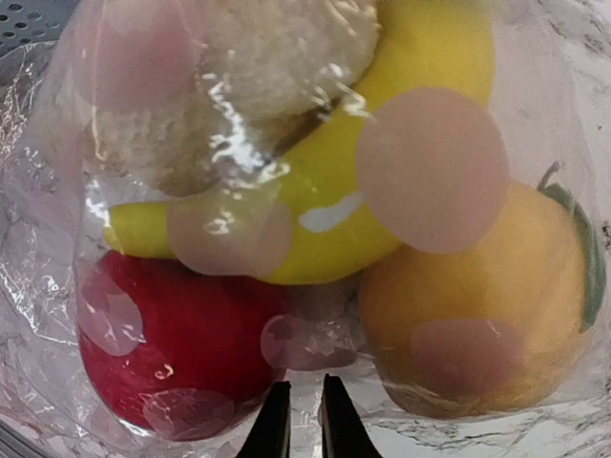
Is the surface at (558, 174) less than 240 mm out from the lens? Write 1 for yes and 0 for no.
1
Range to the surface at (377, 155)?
76 mm
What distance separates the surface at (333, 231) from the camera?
80 mm
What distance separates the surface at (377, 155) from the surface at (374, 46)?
28 mm
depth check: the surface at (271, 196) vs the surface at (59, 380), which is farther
the surface at (59, 380)
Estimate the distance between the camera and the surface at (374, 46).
72 mm
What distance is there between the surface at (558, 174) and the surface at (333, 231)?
122 mm
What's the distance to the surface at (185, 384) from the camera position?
74 mm
